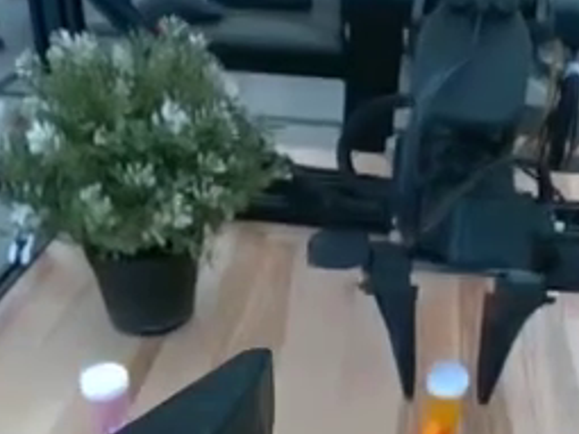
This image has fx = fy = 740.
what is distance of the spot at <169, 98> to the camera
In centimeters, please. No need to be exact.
Somewhere near 50 cm.
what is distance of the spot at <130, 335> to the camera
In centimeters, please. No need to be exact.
Somewhere near 60 cm.
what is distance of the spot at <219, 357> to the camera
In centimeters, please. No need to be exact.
Somewhere near 57 cm.
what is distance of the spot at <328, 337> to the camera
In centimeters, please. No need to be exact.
Somewhere near 59 cm.
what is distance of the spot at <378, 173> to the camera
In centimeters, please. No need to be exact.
Somewhere near 84 cm.
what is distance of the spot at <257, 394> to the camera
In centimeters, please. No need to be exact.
Somewhere near 9 cm.
